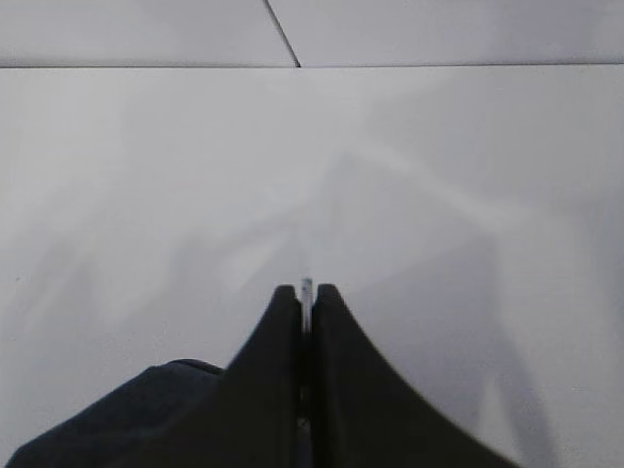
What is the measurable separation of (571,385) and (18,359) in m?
0.341

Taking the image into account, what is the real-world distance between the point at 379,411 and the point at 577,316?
0.228 metres

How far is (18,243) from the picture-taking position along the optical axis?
40.1 centimetres

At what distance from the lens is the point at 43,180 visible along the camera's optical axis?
0.417 metres

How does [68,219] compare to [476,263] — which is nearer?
[476,263]

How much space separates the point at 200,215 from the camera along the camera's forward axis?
359 mm

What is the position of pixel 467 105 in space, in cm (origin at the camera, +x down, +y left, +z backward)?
(-8.1, -9.7, -32.7)

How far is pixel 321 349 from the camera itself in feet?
0.301

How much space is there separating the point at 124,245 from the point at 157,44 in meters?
0.160

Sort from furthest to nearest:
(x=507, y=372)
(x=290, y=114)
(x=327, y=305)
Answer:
1. (x=290, y=114)
2. (x=507, y=372)
3. (x=327, y=305)

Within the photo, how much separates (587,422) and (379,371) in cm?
21.1

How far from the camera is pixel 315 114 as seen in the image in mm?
359

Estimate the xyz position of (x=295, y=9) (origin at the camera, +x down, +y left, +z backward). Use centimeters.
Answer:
(-14.3, 1.1, -32.9)

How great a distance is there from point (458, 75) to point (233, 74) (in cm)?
16.8

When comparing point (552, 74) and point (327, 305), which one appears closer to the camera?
point (327, 305)

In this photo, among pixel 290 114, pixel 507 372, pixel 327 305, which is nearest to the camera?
pixel 327 305

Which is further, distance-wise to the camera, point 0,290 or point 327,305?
point 0,290

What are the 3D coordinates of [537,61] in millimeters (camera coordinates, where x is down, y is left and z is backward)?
(-109, -142, -329)

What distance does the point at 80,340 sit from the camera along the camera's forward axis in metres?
0.353

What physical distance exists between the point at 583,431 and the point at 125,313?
0.271 meters

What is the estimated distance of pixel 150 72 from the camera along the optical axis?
1.399 ft

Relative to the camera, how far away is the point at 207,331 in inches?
12.83

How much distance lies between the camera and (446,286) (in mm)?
289
